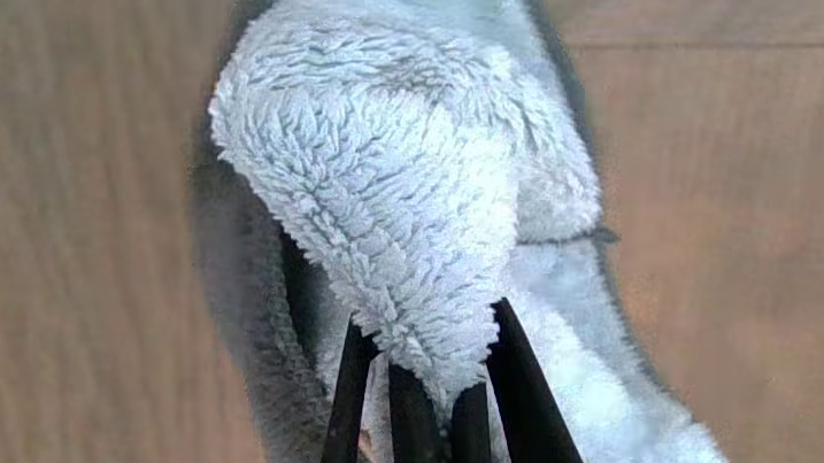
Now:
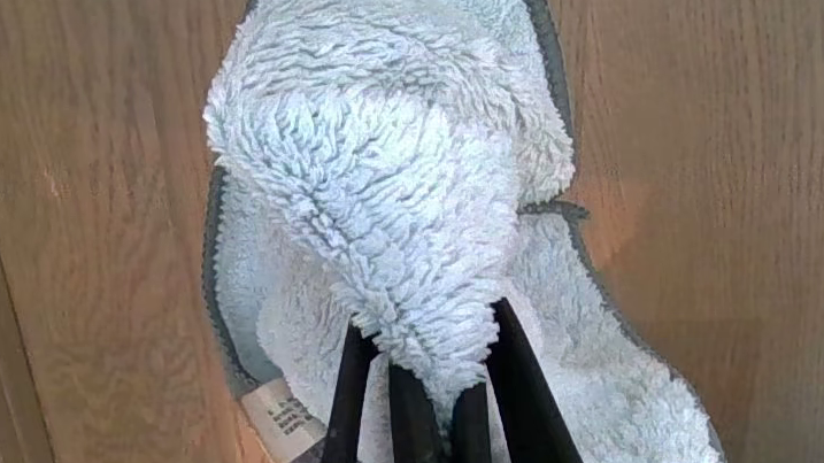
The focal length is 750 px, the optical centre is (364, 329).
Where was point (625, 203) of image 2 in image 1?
out of view
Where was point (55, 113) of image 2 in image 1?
out of view
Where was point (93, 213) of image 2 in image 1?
out of view
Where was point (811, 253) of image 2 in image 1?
out of view
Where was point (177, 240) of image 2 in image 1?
out of view
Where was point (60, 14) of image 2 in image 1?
out of view
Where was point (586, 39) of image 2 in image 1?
[757, 433]
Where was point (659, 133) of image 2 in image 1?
out of view
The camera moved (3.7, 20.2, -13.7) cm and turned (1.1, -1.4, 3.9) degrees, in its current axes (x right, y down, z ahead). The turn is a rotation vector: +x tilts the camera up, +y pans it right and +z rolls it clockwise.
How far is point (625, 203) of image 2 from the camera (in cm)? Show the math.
In image 1: out of view, so can't triangulate
Estimated depth ≈ 46.4 cm
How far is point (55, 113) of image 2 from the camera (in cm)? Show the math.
In image 1: out of view, so can't triangulate
Estimated depth ≈ 46.0 cm
